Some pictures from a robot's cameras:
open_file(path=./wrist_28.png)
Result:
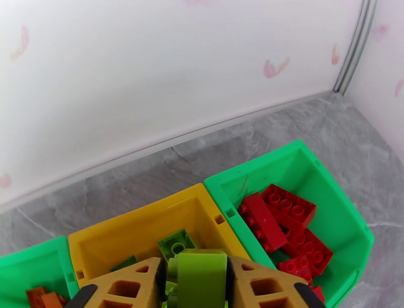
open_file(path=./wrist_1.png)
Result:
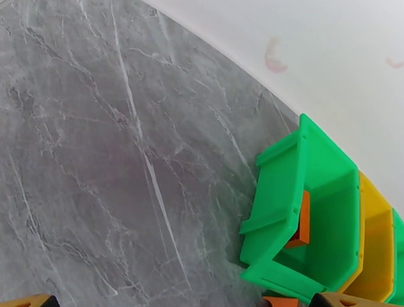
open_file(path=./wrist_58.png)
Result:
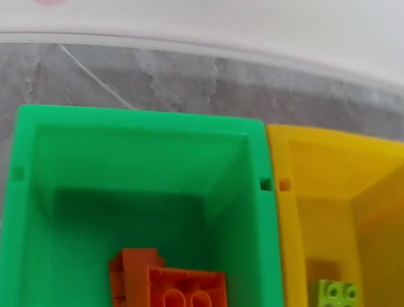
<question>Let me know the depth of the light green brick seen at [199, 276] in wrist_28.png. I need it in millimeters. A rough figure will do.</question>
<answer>74 mm.</answer>
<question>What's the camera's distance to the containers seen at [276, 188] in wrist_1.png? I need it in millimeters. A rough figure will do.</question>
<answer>286 mm.</answer>
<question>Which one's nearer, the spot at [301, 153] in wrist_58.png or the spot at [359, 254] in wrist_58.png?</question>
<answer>The spot at [301, 153] in wrist_58.png.</answer>
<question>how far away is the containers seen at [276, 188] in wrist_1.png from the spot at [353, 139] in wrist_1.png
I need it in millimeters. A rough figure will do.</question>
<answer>295 mm.</answer>
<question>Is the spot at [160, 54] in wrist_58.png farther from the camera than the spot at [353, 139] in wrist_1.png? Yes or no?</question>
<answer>No.</answer>
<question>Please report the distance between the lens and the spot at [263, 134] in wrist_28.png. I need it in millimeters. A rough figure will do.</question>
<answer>319 mm.</answer>
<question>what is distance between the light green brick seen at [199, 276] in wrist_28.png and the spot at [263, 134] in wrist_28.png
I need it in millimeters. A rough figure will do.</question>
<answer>280 mm.</answer>
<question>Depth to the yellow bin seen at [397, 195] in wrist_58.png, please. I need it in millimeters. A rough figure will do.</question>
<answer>227 mm.</answer>
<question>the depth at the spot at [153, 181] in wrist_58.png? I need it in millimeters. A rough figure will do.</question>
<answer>219 mm.</answer>
